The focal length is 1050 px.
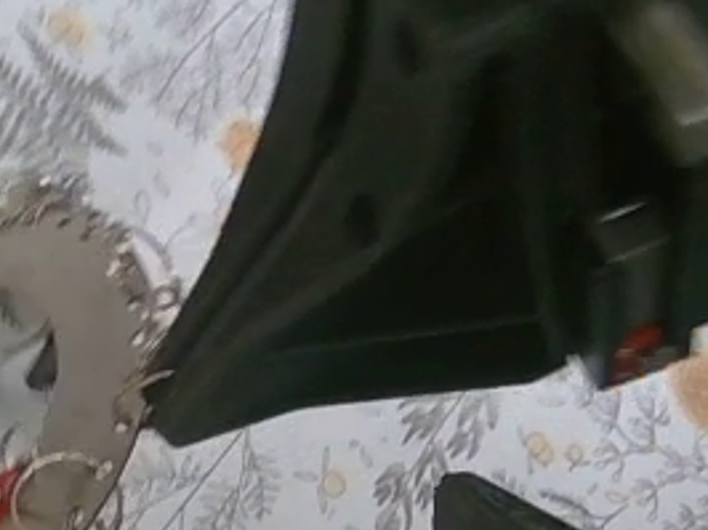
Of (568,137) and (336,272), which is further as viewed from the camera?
(336,272)

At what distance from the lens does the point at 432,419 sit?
41.2cm

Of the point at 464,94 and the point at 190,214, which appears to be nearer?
the point at 464,94

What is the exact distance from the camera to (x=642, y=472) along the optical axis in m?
0.463

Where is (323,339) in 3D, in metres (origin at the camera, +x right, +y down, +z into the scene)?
(-0.006, 0.014, 0.191)

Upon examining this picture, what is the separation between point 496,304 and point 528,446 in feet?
0.844

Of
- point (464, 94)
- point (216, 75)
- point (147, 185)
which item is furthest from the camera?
point (216, 75)

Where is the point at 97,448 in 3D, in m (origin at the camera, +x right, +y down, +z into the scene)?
(-0.052, 0.037, 0.206)

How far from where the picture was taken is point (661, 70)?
0.125 m

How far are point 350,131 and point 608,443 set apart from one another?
330mm

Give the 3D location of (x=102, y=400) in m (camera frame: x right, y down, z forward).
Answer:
(-0.052, 0.028, 0.213)

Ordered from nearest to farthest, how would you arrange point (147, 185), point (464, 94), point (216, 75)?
point (464, 94) → point (147, 185) → point (216, 75)

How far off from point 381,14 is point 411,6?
10mm

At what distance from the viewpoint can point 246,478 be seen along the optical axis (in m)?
0.357

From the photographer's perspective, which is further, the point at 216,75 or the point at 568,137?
the point at 216,75

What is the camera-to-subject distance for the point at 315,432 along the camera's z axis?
379 mm

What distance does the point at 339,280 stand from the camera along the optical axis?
0.551 ft

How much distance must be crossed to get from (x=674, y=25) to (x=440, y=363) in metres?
0.093

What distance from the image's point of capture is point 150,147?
0.385 metres

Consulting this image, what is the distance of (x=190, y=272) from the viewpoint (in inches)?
14.78

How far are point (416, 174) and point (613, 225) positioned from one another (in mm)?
35

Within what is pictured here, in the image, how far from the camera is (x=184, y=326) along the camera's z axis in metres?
0.200
